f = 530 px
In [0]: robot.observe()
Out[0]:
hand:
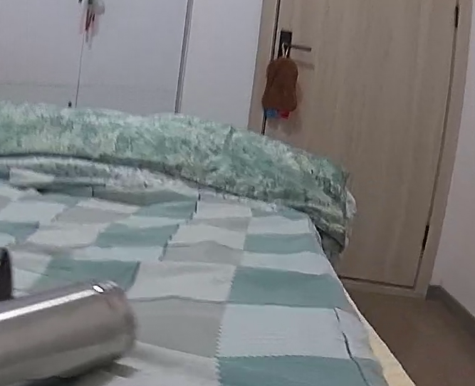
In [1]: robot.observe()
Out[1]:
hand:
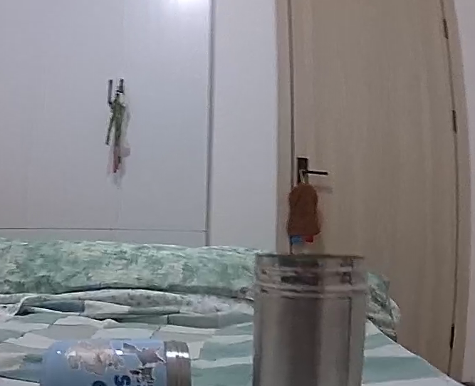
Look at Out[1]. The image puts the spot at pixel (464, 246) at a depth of 91.8 in.
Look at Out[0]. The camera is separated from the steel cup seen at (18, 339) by 10.6 in.
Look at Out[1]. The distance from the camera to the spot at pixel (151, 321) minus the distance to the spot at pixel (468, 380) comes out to -47.7 in.
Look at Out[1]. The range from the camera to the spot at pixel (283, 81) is 95.0 in.
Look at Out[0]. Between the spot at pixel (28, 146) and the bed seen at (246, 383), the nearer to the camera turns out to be the bed seen at (246, 383).
